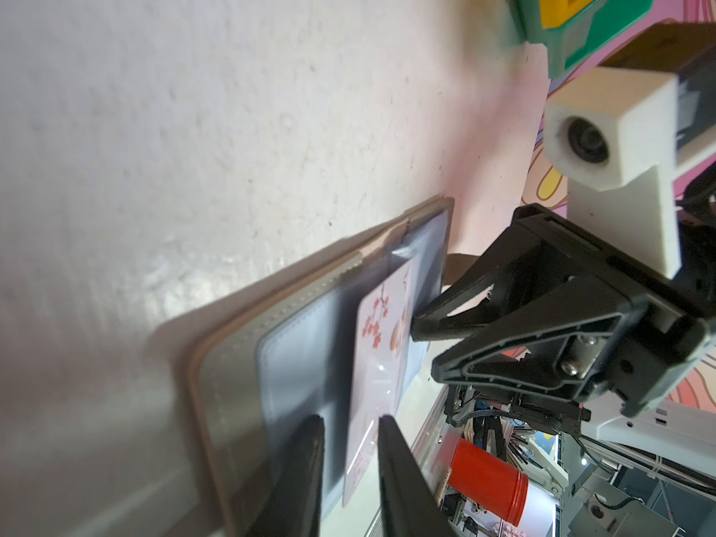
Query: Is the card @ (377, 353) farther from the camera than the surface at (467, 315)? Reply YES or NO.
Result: NO
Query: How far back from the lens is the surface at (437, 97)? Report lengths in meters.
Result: 0.127 m
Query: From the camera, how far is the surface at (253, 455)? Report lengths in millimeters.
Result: 77 mm
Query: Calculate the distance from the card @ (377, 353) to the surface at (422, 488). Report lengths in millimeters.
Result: 52 mm
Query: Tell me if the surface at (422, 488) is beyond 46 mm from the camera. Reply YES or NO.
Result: YES
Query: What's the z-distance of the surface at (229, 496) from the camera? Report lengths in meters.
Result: 0.074 m
